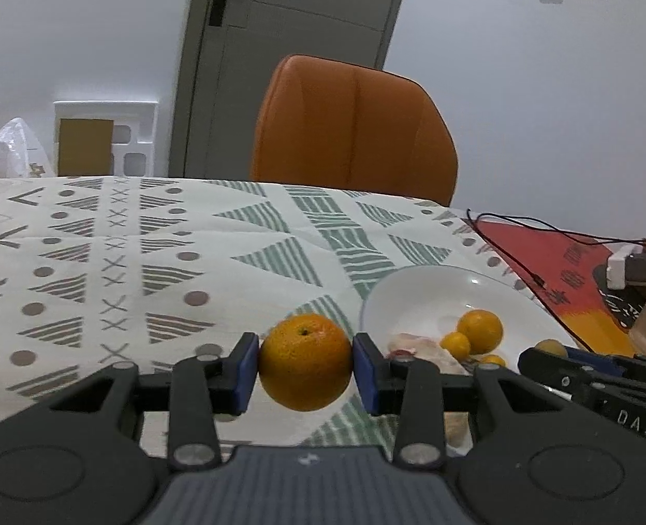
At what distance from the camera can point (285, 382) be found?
0.445ft

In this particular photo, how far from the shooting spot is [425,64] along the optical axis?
134.5 centimetres

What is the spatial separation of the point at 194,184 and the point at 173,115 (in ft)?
4.042

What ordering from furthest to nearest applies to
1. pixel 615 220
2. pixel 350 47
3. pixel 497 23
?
1. pixel 350 47
2. pixel 497 23
3. pixel 615 220

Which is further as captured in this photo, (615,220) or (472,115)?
(472,115)

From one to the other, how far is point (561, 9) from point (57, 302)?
1.229 meters

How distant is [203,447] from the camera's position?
0.062 meters

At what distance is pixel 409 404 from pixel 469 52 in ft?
4.474

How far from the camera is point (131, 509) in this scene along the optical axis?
43 millimetres

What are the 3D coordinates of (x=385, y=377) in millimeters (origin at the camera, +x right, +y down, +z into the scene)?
(18, 34, 109)

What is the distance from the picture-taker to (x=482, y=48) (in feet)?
3.463

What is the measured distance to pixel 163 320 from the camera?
0.819 feet

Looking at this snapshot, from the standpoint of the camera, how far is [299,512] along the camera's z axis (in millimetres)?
47

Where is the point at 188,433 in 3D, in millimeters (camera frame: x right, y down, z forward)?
(-26, 33, 66)

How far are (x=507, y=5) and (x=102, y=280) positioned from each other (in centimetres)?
129.6

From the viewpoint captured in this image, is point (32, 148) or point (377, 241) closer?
point (377, 241)

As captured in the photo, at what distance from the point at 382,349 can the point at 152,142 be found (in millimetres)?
1527

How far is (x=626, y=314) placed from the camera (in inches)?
18.11

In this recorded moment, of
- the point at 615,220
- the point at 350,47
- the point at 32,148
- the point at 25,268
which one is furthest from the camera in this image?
the point at 350,47

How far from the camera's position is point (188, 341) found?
243mm

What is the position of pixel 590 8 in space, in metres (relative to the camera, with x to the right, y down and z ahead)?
(0.705, -0.644, 0.646)

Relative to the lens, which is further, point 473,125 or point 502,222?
point 473,125

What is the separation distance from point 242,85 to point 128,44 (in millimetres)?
522
